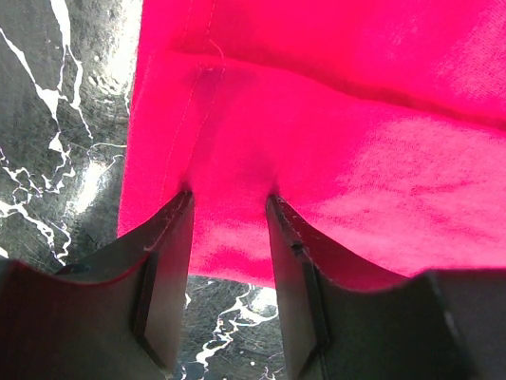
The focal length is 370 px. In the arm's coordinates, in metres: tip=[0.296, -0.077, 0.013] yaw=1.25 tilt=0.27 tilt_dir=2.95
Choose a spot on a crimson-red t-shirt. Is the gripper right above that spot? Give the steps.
Crimson-red t-shirt: pixel (356, 114)
Going straight down, the gripper lands at: (230, 199)
Gap right in the image ~ 0.044 m
Gap up in the image ~ 0.040 m
Image right, in the arm's axes = (cos(yaw), sin(yaw)) = (cos(1.25), sin(1.25)) = (0.315, 0.949)
Image up, in the arm's axes = (-sin(yaw), cos(yaw)) = (-0.949, 0.315)
Move = gap right * image right + gap up * image up = 0.044 * (0.315, 0.949) + 0.040 * (-0.949, 0.315) = (-0.024, 0.054) m
New position = tip + move = (0.296, -0.077) + (-0.024, 0.054) = (0.272, -0.023) m
Length of the move = sqrt((-0.024)**2 + 0.054**2) = 0.059 m
Lined up (within 0.02 m)? 0.059 >= 0.02, so no
